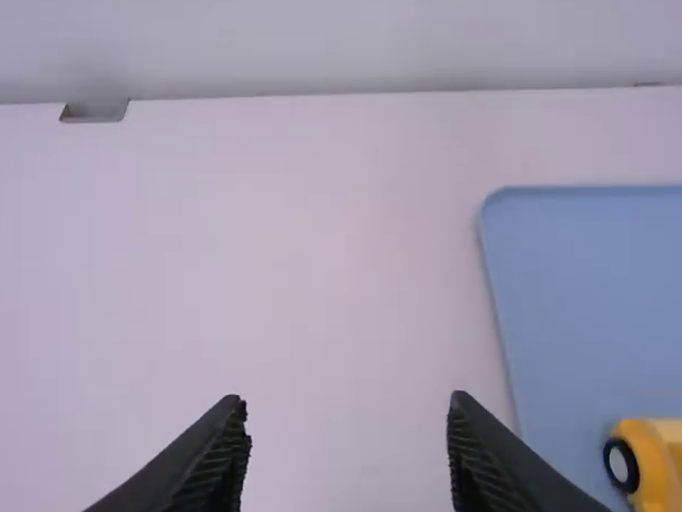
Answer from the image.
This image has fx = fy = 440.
**Question:** Give the depth of the wheel at pixel (x=622, y=465) relative to the camera. (in meters)
**Answer:** approx. 0.241 m

**Question:** what is distance between the point at (x=559, y=231) and the blue tray at pixel (x=588, y=274)
(in meters)
**Answer:** approx. 0.041 m

**Question:** does the point at (x=268, y=63) sit closer to the lens than the blue tray at pixel (x=588, y=274) does
Reply YES or NO.
**Answer:** NO

**Question:** Which is the more faraway one, the point at (x=455, y=253) or the point at (x=371, y=493)?
**Answer:** the point at (x=455, y=253)

**Question:** I want to know how far the point at (x=393, y=296) is from the camera. (in meters)
**Answer:** approx. 0.320 m

